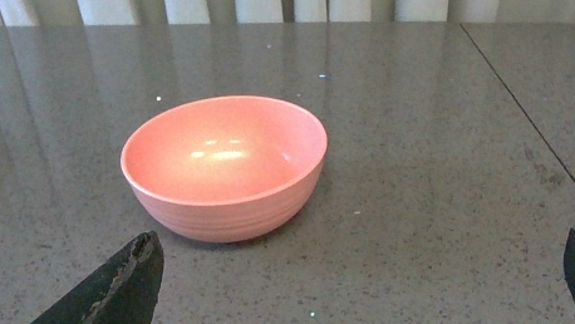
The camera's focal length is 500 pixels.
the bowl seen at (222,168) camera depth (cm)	39
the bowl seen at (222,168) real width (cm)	12
